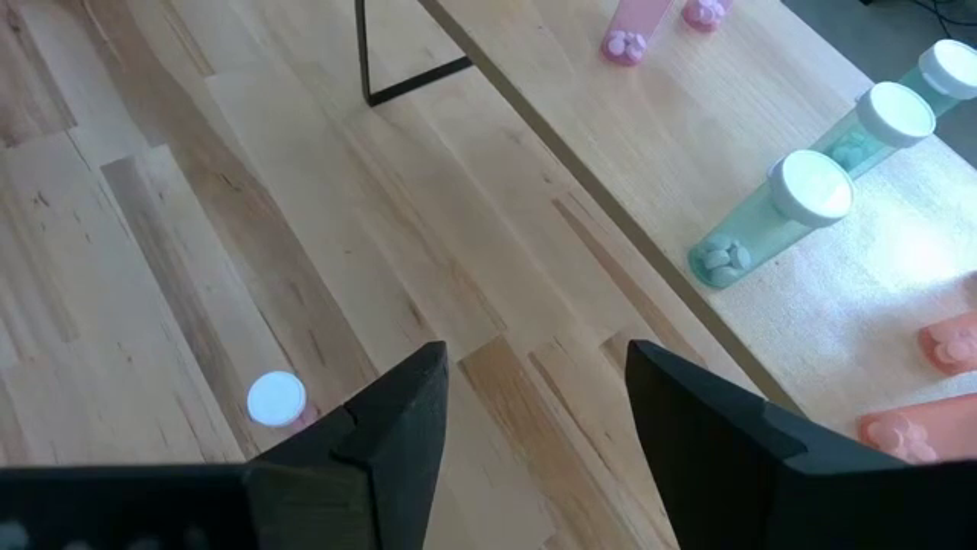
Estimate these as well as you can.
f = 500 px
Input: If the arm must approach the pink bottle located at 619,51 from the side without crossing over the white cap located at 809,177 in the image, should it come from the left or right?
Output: left
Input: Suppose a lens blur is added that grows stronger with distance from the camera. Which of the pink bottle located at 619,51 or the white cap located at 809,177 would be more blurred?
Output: the pink bottle
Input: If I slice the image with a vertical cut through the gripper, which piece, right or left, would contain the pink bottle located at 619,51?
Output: right
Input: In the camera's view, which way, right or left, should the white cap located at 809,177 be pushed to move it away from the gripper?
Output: right
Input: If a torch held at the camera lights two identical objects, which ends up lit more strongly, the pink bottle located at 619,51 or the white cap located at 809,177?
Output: the white cap
